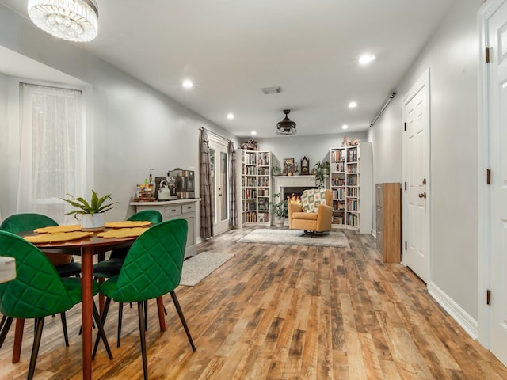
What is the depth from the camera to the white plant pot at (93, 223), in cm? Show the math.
Edge pixels: (80, 221), (104, 221)
Actual size parallel to the image plane ≈ 16.1 cm
Size in the image = 104 - 80 = 24 px
Focal length ≈ 280 px
Distance from the camera = focal length × actual size / size in the image = 280 × 16.1 / 24 = 187.8 cm
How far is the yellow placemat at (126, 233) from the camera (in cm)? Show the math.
Edge pixels: (97, 235), (144, 232)
Actual size parallel to the image plane ≈ 29.4 cm
Size in the image = √((144 - 97)² + (235 - 232)²) = 47 px
Distance from the camera = focal length × actual size / size in the image = 280 × 29.4 / 47 = 175.1 cm
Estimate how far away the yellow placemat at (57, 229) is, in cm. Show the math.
Edge pixels: (33, 230), (81, 228)
Actual size parallel to the image plane ≈ 32.4 cm
Size in the image = √((81 - 33)² + (230 - 228)²) = 48 px
Distance from the camera = focal length × actual size / size in the image = 280 × 32.4 / 48 = 189.0 cm
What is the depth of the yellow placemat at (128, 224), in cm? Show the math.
Edge pixels: (105, 225), (151, 223)
Actual size parallel to the image plane ≈ 35.1 cm
Size in the image = √((151 - 105)² + (225 - 223)²) = 46 px
Distance from the camera = focal length × actual size / size in the image = 280 × 35.1 / 46 = 213.7 cm
